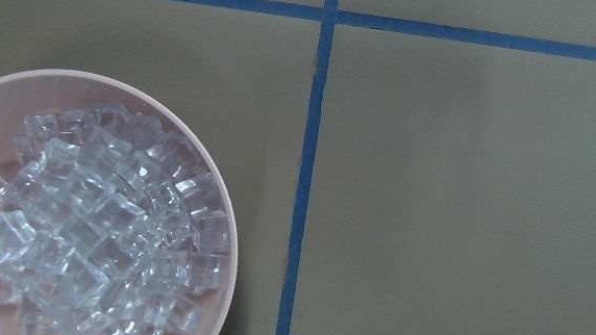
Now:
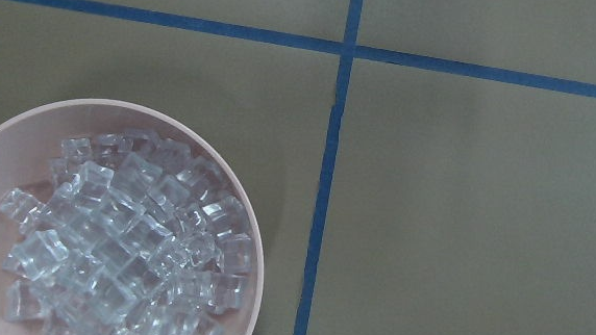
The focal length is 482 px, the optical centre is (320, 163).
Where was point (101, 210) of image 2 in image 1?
[69, 189]
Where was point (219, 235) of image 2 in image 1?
[193, 213]
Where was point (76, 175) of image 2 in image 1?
[42, 153]
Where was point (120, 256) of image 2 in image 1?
[90, 237]
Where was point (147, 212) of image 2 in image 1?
[118, 190]
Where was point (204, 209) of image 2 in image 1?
[177, 186]
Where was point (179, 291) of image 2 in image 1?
[152, 272]
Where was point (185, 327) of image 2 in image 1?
[162, 309]
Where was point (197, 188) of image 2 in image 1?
[169, 164]
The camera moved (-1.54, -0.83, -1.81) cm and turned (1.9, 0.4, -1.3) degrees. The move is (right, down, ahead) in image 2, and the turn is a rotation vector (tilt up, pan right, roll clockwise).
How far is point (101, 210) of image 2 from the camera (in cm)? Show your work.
Same point in image 1: (69, 189)
Lens distortion: small
Without the rotation = (69, 189) rotated by (-1.9, -0.4, 1.3) degrees = (63, 199)
Disparity in x = 63 − 101 = -38 px
Pixels from centre = 63 − 320 = -257 px
Depth = (focal length × move right − pixels from centre × move ahead) / disparity = (482 × (-1.54) − (-257) × (-1.81)) / (-38) = (-742.28 − 465.17) / (-38) = -1207.45 / (-38) = 31.8 cm
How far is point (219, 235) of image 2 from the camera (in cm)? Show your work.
Same point in image 1: (193, 213)
Lens distortion: small
Without the rotation = (193, 213) rotated by (-1.9, -0.4, 1.3) degrees = (188, 226)
Disparity in x = 188 − 219 = -31 px
Pixels from centre = 188 − 320 = -132 px
Depth = (focal length × move right − pixels from centre × move ahead) / disparity = (482 × (-1.54) − (-132) × (-1.81)) / (-31) = (-742.28 − 238.92) / (-31) = -981.2 / (-31) = 31.7 cm
